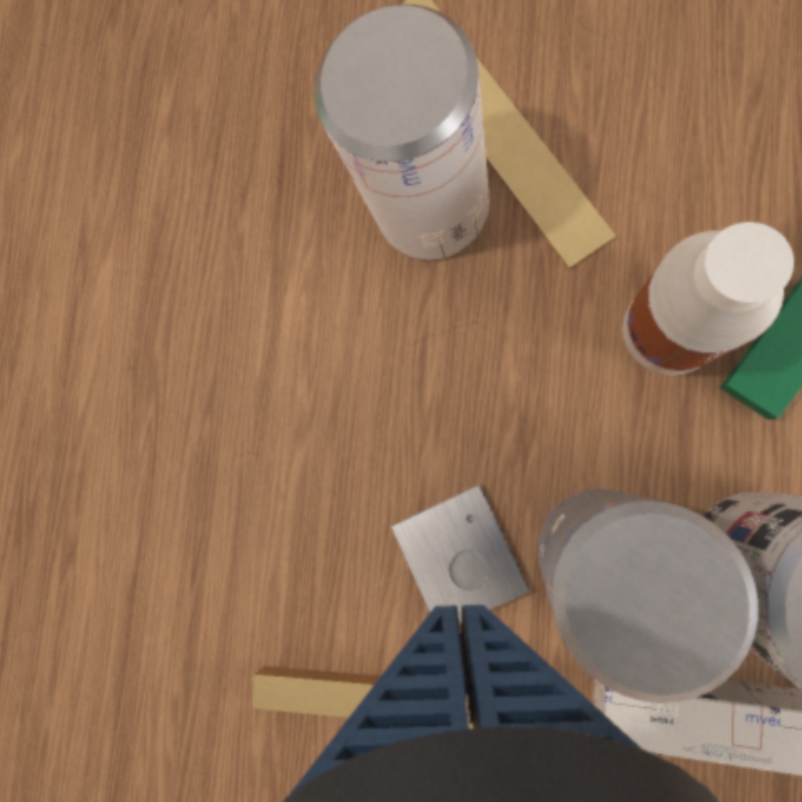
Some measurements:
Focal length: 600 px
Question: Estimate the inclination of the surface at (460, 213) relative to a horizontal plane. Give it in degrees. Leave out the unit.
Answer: 90

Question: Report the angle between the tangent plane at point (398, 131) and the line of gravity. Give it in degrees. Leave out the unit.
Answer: 90

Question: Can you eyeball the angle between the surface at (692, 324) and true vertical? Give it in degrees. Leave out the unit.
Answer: 30

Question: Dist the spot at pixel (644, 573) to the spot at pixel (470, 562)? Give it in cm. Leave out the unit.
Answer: 14

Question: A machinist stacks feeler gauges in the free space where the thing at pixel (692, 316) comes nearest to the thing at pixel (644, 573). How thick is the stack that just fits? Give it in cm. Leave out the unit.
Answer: 7

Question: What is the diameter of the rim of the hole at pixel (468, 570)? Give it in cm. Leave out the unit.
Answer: 2

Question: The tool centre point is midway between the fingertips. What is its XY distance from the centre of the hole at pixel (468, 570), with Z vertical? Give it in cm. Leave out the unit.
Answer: 2

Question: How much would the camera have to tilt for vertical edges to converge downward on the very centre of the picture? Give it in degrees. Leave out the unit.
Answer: 12

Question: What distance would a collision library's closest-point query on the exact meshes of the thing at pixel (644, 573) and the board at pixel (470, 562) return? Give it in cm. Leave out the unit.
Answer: 1

